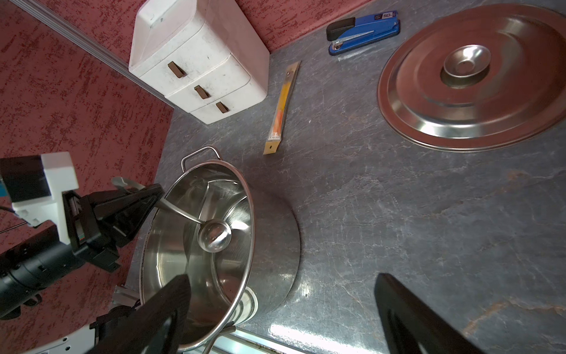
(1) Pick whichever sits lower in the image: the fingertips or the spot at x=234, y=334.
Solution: The spot at x=234, y=334 is lower in the image.
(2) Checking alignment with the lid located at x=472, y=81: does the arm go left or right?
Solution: Pretty sure it's right.
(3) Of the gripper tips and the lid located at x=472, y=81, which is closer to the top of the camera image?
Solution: The lid located at x=472, y=81 is nearer the top of the camera image than the gripper tips.
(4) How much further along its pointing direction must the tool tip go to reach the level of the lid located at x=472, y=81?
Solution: Roughly 28.2 cm ahead of the tips.
